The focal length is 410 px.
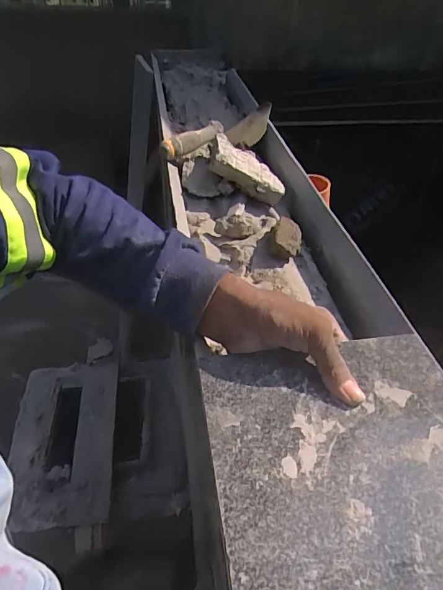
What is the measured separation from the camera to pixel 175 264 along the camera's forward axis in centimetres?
35.4

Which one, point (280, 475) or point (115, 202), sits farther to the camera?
point (115, 202)

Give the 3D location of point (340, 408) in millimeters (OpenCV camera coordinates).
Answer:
(93, 88, 318)

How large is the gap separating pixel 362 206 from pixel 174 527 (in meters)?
1.137

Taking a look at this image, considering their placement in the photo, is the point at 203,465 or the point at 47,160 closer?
the point at 47,160

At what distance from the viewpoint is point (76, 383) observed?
4.093ft

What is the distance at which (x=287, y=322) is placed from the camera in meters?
0.324

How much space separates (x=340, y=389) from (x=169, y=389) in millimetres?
1000

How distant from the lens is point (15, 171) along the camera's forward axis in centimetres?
34.6

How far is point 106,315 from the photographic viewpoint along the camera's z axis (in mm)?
1813

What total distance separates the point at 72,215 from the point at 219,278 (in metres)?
0.148

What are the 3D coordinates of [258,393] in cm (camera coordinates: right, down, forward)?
(2.9, 7.9, 32.7)

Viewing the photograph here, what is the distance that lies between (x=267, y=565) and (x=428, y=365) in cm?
21.2

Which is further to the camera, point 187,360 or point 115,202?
point 187,360

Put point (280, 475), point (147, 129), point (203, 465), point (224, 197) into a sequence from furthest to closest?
point (147, 129), point (203, 465), point (224, 197), point (280, 475)

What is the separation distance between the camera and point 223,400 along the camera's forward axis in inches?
12.62

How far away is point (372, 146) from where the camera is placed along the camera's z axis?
1268 millimetres

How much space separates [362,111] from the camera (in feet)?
3.859

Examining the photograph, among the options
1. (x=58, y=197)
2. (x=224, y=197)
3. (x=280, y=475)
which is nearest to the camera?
(x=280, y=475)

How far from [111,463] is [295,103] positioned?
1.123 m

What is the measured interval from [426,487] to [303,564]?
3.96 inches

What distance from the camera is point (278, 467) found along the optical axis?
28.2 centimetres

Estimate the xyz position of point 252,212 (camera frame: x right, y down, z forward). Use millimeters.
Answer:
(47, -124, 616)
